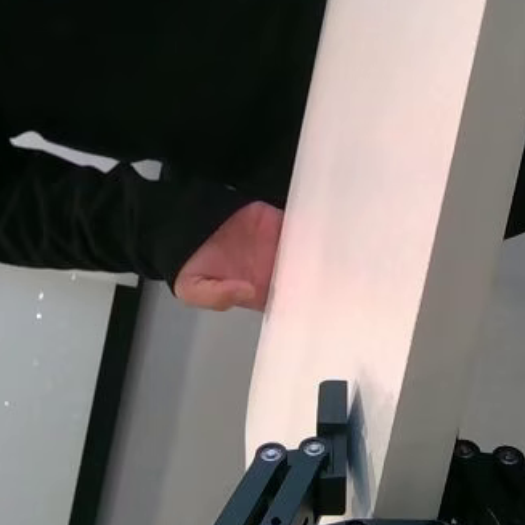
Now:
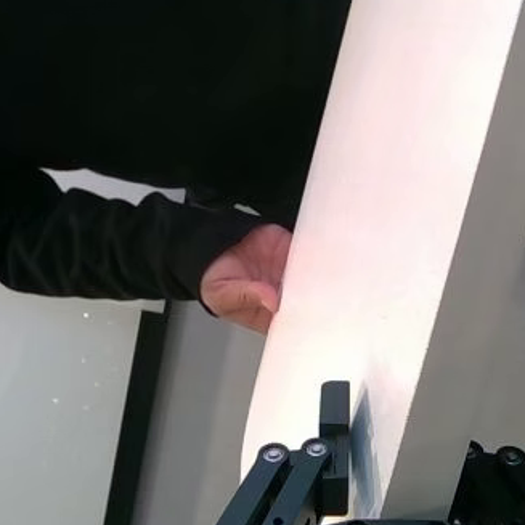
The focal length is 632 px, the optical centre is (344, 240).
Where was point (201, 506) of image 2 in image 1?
[170, 472]
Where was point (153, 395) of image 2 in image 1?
[125, 366]
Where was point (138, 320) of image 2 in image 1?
[112, 293]
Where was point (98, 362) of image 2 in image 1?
[73, 333]
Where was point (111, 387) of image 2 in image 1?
[85, 358]
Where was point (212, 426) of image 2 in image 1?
[181, 395]
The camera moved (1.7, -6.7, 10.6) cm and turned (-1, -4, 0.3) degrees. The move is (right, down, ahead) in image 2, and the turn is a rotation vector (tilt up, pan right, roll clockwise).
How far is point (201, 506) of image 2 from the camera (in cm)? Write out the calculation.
Match in image 1: (170, 472)
Lens distortion: small
With the camera's turn undone = (170, 472) rotated by (1, 4, -0.3) degrees = (219, 457)
Shift in y = 457 - 506 = -49 px
Pixels from centre = 457 - 240 = 217 px
Depth = (focal length · move down - pixels from centre · move ahead) / shift = (632 · (-6.7) - 217 · 10.6) / (-49) = (-4234.4 - 2300.2) / (-49) = -6534.6 / (-49) = 133.4 cm
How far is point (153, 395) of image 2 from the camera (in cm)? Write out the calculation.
Match in image 1: (125, 366)
Lens distortion: small
With the camera's turn undone = (125, 366) rotated by (1, 4, -0.3) degrees = (175, 353)
Shift in y = 353 - 395 = -42 px
Pixels from centre = 353 - 240 = 113 px
Depth = (focal length · move down - pixels from centre · move ahead) / shift = (632 · (-6.7) - 113 · 10.6) / (-42) = (-4234.4 - 1197.8) / (-42) = -5432.2 / (-42) = 129.3 cm
